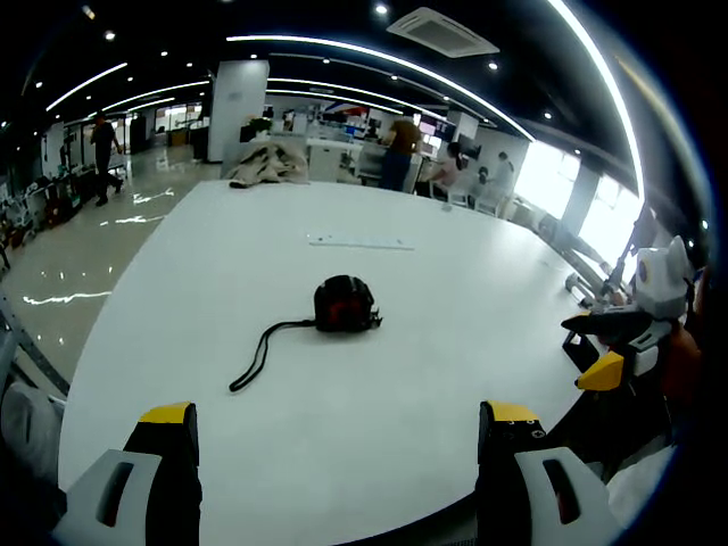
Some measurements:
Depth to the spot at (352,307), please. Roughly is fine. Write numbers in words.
Thirty-five centimetres.
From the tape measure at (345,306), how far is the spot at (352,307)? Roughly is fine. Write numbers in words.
One centimetre.
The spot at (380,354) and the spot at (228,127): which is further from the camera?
The spot at (228,127).
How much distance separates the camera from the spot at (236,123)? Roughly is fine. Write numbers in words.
Three hundred ninety-one centimetres.
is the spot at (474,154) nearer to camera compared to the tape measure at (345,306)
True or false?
False.
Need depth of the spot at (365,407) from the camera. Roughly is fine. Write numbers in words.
Twenty-eight centimetres.
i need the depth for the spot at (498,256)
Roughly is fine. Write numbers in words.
Eighty-one centimetres.
